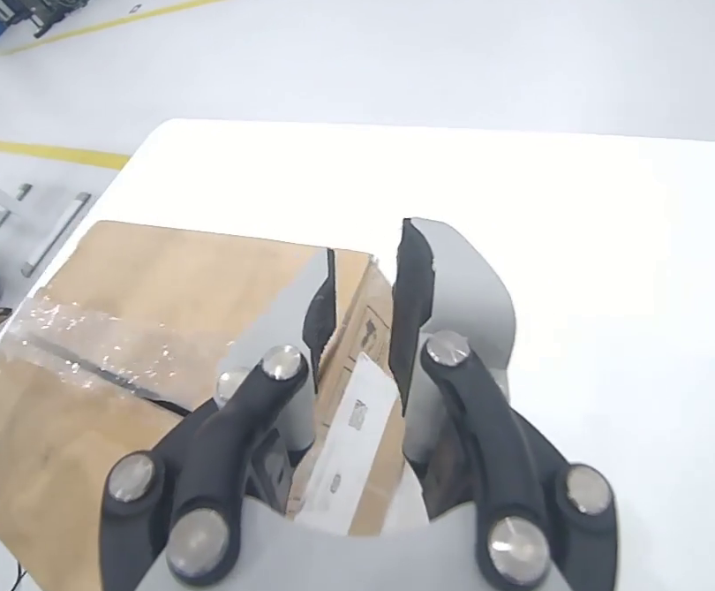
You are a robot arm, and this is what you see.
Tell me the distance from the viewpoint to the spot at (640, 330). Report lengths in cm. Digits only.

31.7

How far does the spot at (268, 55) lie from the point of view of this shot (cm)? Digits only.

203.0

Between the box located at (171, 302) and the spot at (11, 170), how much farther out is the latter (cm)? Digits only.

233.4

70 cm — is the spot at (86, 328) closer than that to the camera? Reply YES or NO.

YES

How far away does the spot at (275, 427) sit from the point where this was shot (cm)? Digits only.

8.1

